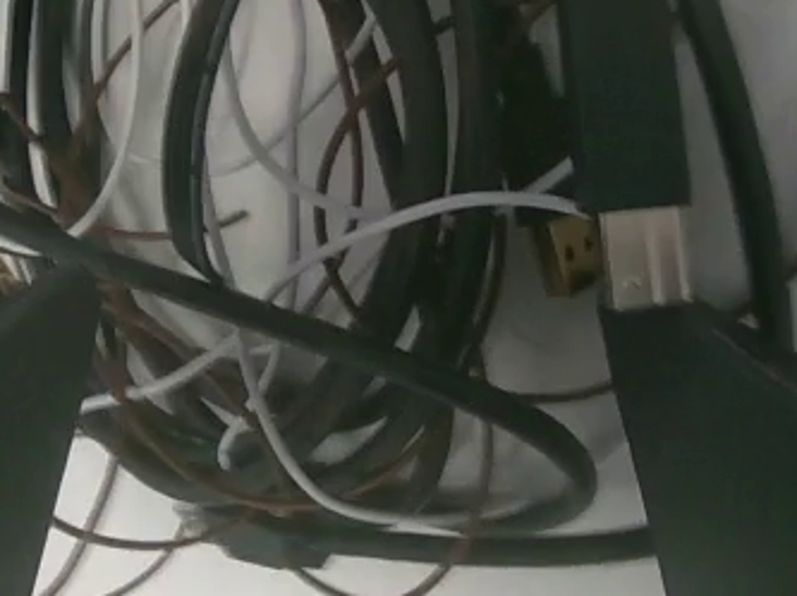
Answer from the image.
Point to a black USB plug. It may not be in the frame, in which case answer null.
(623, 113)

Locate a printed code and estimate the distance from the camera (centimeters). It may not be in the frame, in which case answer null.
null

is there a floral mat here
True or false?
false

